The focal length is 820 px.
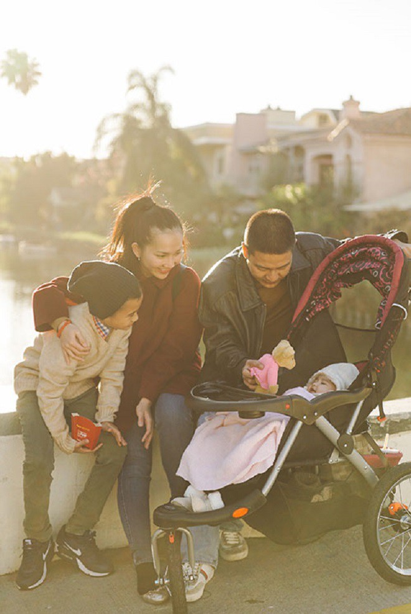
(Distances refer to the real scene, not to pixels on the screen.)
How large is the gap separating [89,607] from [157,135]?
127 ft

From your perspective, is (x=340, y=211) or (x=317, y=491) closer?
(x=317, y=491)

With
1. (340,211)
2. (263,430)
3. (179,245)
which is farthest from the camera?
(340,211)

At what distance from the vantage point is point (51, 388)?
10.6 feet

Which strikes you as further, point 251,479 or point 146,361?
point 146,361

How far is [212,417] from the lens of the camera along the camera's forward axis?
328 centimetres

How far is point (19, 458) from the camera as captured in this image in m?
3.39

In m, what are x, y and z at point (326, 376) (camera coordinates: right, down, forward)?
(0.49, 0.28, 3.33)

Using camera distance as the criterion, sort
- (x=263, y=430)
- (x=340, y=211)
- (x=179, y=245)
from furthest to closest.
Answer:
(x=340, y=211) → (x=179, y=245) → (x=263, y=430)

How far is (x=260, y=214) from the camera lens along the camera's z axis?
3.50 meters

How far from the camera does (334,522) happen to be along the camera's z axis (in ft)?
10.5

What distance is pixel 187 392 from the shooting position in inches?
137

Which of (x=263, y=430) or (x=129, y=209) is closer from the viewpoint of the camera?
(x=263, y=430)

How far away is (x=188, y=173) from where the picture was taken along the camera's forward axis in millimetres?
42125

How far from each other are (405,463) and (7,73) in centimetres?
7634

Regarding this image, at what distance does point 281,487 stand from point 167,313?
3.08 ft

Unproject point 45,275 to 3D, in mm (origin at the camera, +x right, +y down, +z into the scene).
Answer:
(-8120, -1583, 41500)

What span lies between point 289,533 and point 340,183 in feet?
104

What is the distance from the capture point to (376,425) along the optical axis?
157 inches

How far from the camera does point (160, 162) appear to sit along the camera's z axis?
134 feet

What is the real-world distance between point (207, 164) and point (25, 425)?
5442cm

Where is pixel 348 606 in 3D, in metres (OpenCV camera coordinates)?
(0.56, 1.18, 3.22)

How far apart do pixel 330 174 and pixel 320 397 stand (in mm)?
33497
